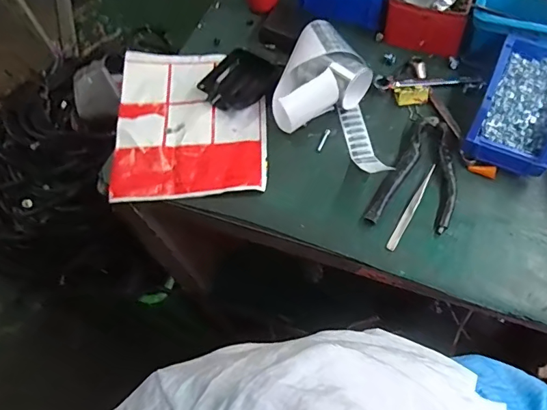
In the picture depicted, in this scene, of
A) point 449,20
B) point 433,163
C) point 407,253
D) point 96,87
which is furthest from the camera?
point 96,87

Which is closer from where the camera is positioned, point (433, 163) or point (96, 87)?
point (433, 163)

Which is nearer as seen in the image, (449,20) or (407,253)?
(407,253)

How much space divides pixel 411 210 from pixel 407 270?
0.259 feet

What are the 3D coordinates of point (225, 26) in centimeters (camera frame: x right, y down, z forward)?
(-7.3, -28.3, 73.4)

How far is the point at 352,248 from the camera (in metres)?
0.525

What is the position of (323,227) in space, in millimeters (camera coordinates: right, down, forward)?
(61, 28, 543)

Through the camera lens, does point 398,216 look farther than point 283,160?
No

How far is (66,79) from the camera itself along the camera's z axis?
3.591 ft

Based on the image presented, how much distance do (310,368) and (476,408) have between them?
0.436ft

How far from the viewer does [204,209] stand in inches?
22.74

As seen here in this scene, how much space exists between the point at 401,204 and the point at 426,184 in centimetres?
4.4

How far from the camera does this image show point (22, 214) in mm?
837

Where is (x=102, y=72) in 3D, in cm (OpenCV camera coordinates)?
(-32.6, -25.5, 90.7)

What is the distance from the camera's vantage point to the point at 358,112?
62.8 cm

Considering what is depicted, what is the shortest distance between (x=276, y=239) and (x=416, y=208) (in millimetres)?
174

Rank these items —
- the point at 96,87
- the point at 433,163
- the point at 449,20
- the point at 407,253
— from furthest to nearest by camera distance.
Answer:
the point at 96,87 > the point at 449,20 > the point at 433,163 > the point at 407,253

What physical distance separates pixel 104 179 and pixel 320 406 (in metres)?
0.521

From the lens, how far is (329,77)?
1.900ft

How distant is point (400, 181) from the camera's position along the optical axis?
0.557 meters

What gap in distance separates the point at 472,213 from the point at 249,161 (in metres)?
0.285

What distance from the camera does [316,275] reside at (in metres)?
0.980

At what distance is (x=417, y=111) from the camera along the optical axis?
24.31 inches
